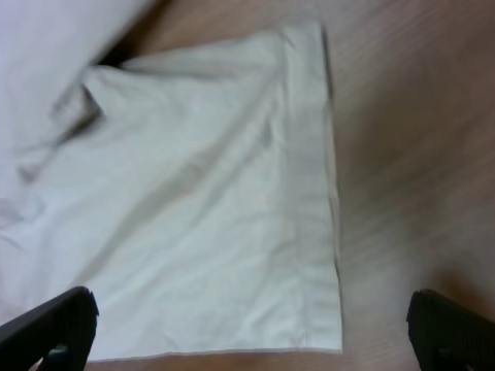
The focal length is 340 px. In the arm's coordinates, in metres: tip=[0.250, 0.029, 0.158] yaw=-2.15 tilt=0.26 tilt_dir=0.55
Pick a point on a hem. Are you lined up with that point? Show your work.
Hem: at (311, 186)
Spot straight below the gripper: (306, 162)
Gap right in the image ~ 0.005 m
Gap up in the image ~ -0.019 m
Image right, in the arm's axes = (cos(yaw), sin(yaw)) = (cos(-2.15), sin(-2.15)) = (-0.547, -0.837)
Image up, in the arm's axes = (-sin(yaw), cos(yaw)) = (0.837, -0.547)
Move = gap right * image right + gap up * image up = 0.005 * (-0.547, -0.837) + (-0.019) * (0.837, -0.547) = (-0.019, 0.006) m
Goal = tip + move = (0.250, 0.029) + (-0.019, 0.006) = (0.231, 0.035) m
Length of the move = sqrt((-0.019)**2 + 0.006**2) = 0.01992 m
Lined up (within 0.02 m)? 0.01992 < 0.02, so yes
